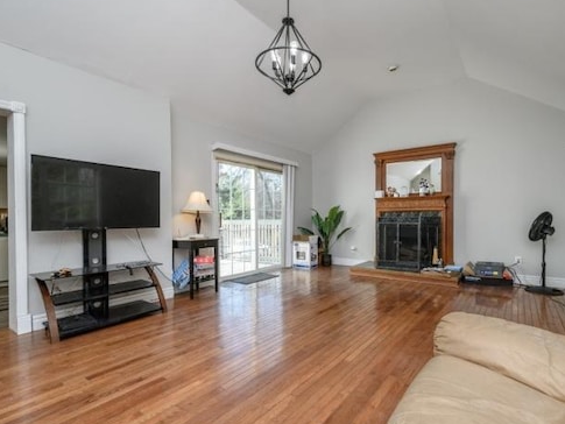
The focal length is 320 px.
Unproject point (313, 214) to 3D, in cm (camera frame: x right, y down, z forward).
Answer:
(75, 8, 709)

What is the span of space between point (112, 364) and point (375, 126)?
567 centimetres

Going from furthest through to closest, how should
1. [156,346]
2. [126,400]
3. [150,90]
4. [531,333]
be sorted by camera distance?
[150,90]
[156,346]
[126,400]
[531,333]

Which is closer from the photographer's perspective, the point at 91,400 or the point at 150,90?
the point at 91,400

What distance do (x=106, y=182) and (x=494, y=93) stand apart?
567 centimetres

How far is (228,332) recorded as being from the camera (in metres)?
2.96

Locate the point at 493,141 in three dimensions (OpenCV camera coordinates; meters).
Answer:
(3.45, -1.14, 4.88)

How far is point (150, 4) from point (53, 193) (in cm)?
199

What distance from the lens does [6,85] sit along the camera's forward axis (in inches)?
121

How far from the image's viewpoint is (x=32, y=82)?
10.6 ft

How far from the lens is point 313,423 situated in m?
1.61

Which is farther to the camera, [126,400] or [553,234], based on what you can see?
[553,234]

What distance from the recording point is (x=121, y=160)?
12.5ft

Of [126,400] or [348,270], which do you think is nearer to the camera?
[126,400]

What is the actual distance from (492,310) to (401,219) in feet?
7.99

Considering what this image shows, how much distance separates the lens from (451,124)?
5280mm

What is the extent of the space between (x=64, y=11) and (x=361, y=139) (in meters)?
4.92

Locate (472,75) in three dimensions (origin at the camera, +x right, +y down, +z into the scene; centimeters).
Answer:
(305, -218, 486)

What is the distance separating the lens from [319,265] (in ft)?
21.6

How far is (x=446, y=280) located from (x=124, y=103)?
494 cm

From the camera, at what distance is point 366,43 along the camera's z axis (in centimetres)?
406

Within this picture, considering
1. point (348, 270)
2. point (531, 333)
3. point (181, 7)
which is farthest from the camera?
point (348, 270)

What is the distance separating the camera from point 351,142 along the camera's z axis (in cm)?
656
